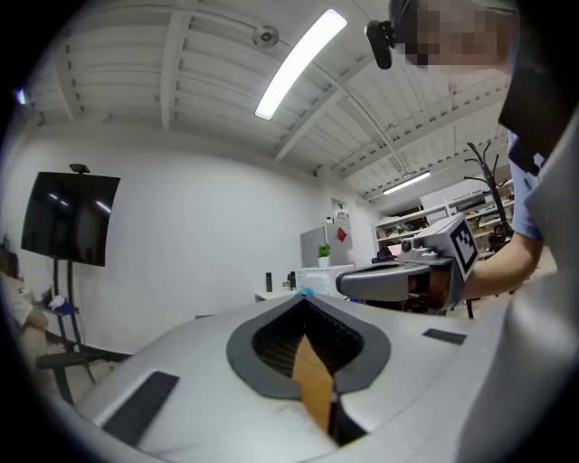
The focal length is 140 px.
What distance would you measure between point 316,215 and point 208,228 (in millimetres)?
1538

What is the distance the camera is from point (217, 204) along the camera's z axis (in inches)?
52.97

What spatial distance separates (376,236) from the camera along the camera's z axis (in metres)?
3.291

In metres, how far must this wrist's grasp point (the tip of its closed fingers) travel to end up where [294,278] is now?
1.340

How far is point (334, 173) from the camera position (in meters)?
2.528

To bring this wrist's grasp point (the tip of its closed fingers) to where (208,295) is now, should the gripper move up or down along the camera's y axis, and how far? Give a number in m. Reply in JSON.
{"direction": "down", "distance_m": 0.592}

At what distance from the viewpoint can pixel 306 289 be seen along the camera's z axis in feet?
3.112

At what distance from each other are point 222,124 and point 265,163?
31.86 inches

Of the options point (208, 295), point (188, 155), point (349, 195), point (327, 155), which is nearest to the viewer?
point (208, 295)

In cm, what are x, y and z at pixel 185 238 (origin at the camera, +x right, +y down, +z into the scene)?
(-106.4, 10.0, 109.6)

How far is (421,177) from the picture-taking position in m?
2.112

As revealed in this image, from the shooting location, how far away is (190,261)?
1.075 meters

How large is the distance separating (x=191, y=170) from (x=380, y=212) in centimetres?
458.6

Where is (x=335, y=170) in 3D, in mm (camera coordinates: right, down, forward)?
(764, -1156, 2577)

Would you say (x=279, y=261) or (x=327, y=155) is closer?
(x=279, y=261)

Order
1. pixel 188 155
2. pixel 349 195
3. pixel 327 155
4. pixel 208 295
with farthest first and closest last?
1. pixel 349 195
2. pixel 327 155
3. pixel 188 155
4. pixel 208 295

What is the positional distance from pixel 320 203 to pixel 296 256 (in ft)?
3.410

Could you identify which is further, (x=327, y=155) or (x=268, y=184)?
(x=327, y=155)

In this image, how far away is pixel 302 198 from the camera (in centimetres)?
209.0

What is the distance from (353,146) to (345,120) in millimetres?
574

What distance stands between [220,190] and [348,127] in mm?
1954

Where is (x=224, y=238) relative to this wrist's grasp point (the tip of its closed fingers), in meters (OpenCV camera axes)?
(-0.759, 0.056, 1.210)

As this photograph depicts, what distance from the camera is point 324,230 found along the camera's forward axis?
1.567 meters

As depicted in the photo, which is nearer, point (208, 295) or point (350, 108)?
point (208, 295)

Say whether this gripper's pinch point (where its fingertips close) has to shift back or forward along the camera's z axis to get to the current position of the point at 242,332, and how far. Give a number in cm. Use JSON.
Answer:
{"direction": "back", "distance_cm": 5.0}

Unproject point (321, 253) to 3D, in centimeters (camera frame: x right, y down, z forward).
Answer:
(20.2, 21.4, 110.4)

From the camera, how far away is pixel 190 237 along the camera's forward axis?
1.123 metres
